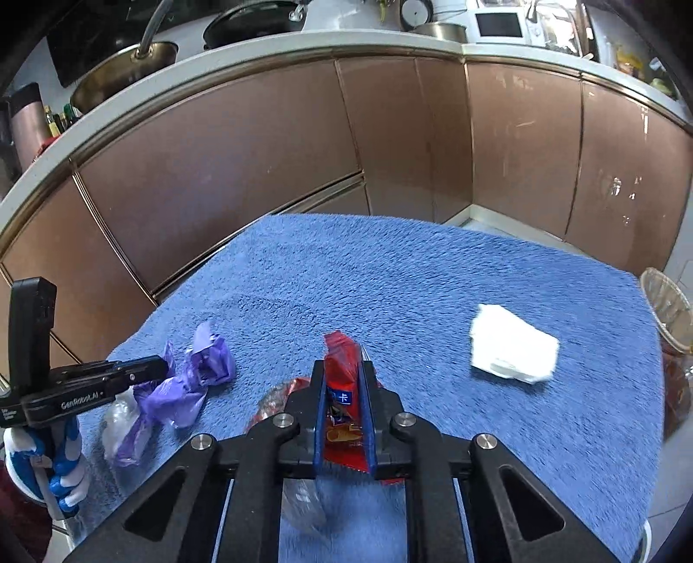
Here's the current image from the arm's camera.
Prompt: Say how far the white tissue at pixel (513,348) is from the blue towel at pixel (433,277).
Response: Roughly 105 millimetres.

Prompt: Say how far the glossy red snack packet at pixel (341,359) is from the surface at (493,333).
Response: Roughly 126 millimetres.

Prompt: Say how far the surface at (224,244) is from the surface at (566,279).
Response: Roughly 561 millimetres.

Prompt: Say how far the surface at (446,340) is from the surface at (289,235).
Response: Roughly 259 millimetres.

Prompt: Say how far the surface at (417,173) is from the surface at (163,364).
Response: Roughly 812 millimetres.

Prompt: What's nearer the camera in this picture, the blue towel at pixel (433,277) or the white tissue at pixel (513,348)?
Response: The nearer one is the white tissue.

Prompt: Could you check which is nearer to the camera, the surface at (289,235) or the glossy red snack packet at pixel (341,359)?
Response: The closer one is the glossy red snack packet at pixel (341,359).

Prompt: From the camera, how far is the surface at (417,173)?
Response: Close to 738 millimetres.

